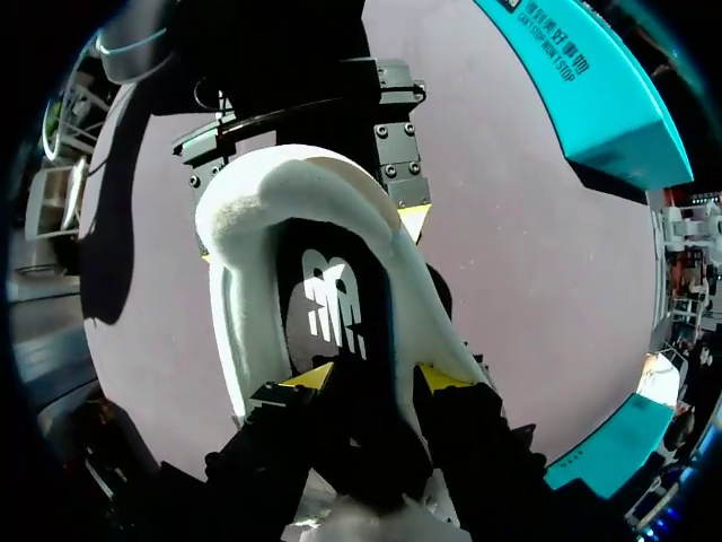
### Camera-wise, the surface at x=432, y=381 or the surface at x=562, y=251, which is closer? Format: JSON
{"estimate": "surface at x=432, y=381"}

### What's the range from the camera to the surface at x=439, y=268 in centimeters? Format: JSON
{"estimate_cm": 16.4}

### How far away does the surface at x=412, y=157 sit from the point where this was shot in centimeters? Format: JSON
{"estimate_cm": 10.3}

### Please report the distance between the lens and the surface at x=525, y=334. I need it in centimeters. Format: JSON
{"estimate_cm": 17.5}

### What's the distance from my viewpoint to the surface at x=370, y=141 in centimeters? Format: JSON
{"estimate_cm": 10.3}

